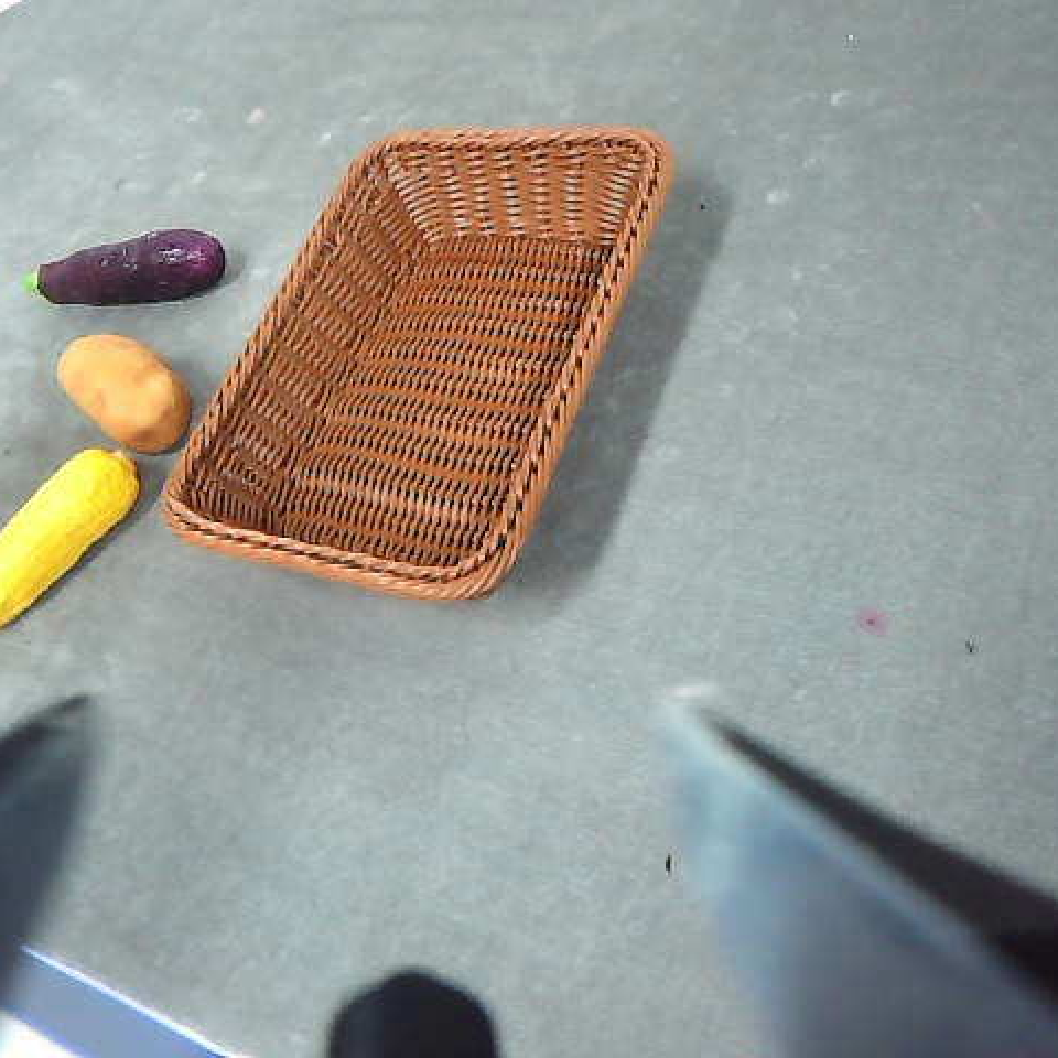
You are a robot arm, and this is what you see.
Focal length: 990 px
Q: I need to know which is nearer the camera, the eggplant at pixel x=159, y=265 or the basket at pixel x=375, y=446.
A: the basket
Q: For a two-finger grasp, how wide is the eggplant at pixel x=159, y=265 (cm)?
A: about 4.0 centimeters
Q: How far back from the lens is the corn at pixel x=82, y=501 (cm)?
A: about 55.5 centimeters
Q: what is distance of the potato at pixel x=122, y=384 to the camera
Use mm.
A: about 579 millimeters
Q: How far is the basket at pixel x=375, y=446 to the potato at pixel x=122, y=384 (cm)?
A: about 15.7 centimeters
